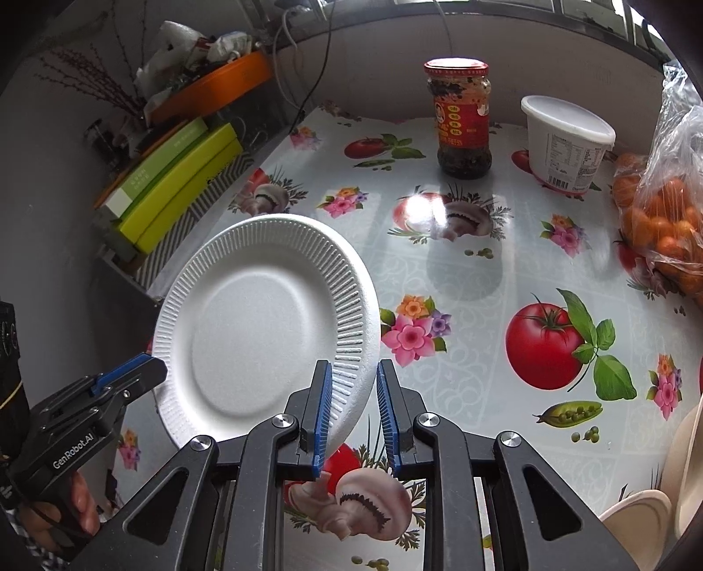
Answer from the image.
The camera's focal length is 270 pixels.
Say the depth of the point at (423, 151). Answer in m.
0.323m
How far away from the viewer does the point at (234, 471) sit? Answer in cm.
6.3cm
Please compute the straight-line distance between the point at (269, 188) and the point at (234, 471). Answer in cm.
35.6cm
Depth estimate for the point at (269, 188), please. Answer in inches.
13.5in
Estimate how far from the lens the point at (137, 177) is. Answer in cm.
30.9cm
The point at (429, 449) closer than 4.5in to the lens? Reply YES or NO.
YES
